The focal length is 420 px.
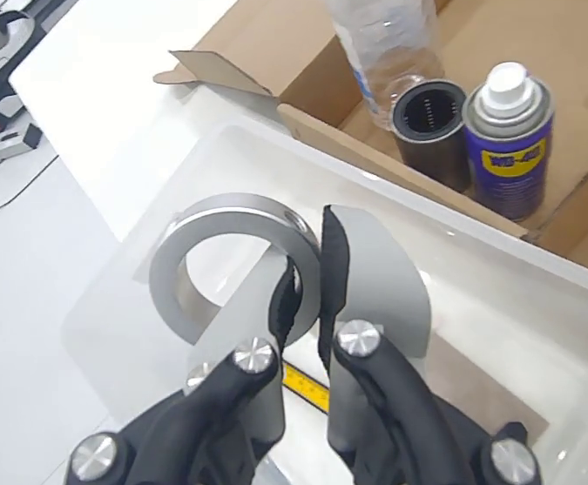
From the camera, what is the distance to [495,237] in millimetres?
189

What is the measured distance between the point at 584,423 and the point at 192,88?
49.5cm

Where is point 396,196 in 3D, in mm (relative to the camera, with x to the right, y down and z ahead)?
(55, -25, 222)

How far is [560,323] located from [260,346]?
0.597 ft

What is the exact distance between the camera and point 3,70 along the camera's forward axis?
2.431 meters

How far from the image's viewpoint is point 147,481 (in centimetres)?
6.3

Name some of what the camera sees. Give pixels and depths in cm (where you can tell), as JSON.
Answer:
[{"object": "box", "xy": [581, 33], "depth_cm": 31.0}, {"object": "metal ring", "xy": [167, 279]}]

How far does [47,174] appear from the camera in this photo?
2081 millimetres

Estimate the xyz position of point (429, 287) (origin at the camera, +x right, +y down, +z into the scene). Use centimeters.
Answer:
(9.3, 3.1, 28.2)

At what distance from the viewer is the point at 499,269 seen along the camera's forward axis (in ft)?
0.692

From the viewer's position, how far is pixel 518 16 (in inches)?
13.46

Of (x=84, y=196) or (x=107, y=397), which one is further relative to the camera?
(x=84, y=196)

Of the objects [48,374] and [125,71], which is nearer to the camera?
[125,71]

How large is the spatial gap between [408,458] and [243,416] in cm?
3.4

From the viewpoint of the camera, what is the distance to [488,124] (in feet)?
0.684

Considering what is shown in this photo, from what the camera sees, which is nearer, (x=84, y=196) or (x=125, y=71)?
(x=125, y=71)

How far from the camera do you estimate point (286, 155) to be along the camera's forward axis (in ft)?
0.919

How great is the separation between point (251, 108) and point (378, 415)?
16.19 inches
